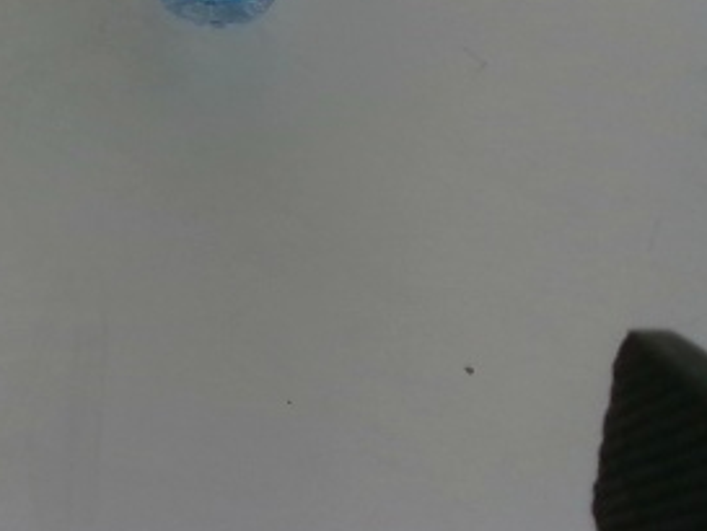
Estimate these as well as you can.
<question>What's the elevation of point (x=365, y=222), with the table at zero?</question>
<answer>approx. 0.0 cm</answer>
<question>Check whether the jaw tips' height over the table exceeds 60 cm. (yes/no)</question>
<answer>no</answer>
